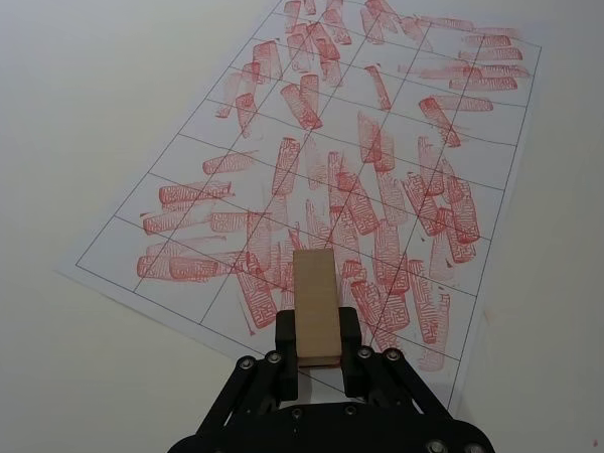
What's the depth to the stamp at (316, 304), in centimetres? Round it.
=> 17 centimetres.
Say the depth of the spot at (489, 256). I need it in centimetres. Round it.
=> 19 centimetres.
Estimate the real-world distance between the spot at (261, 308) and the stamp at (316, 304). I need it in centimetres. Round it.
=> 3 centimetres.
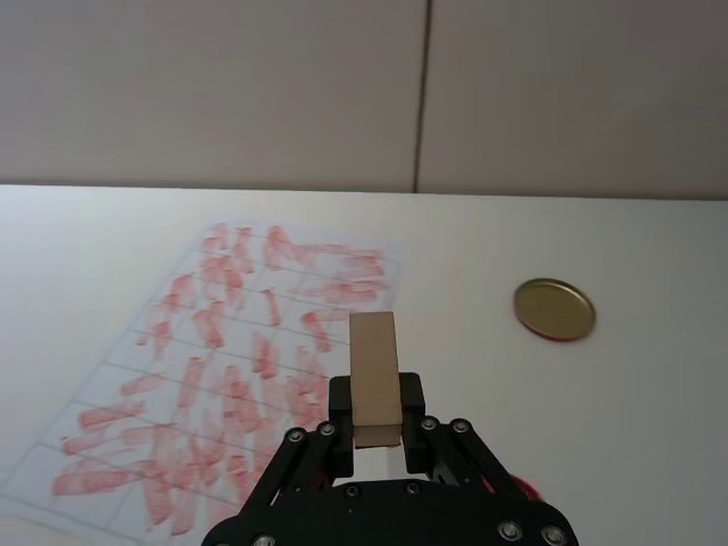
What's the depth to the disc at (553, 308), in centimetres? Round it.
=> 38 centimetres.
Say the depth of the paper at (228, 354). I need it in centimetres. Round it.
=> 35 centimetres.
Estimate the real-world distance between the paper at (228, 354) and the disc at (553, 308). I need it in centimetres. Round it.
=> 27 centimetres.
